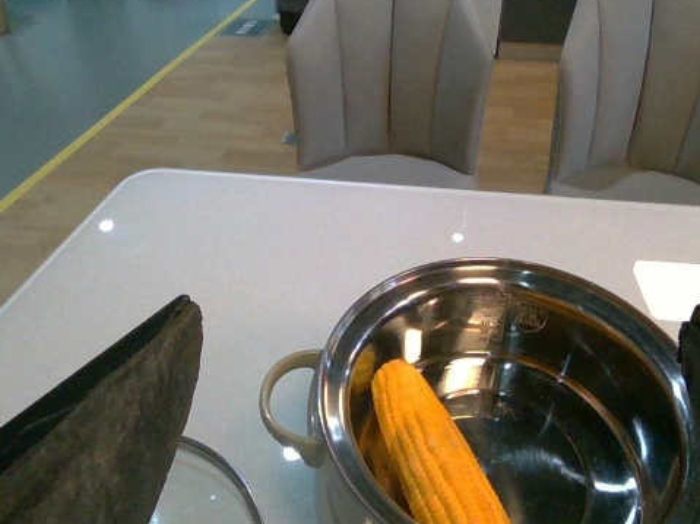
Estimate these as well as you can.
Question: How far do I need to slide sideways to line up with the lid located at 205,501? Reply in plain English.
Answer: The sideways correction needed to align the end effector with the lid located at 205,501 is 0.139 metres to the left.

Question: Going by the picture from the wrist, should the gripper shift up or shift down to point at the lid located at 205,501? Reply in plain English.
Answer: To be aimed dead at the lid located at 205,501, I should move in my camera view down.

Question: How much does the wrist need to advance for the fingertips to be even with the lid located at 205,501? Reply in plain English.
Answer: The approach depth from the fingertips to the lid located at 205,501 is about 0.178 metres.

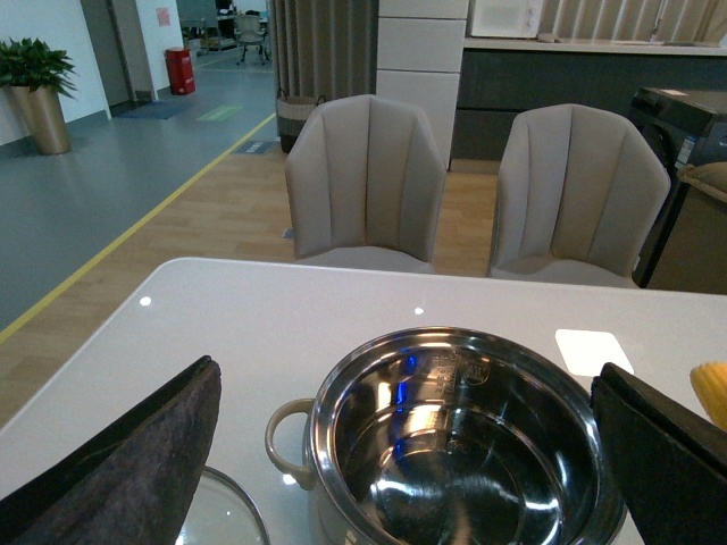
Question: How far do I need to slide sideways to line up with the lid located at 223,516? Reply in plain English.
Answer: The sideways correction needed to align the end effector with the lid located at 223,516 is 0.139 metres to the left.

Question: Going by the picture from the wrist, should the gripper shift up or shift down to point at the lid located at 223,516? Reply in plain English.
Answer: To be aimed dead at the lid located at 223,516, I should move in my camera view down.

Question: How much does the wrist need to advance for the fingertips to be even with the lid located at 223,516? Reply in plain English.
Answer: The approach depth from the fingertips to the lid located at 223,516 is about 0.177 metres.

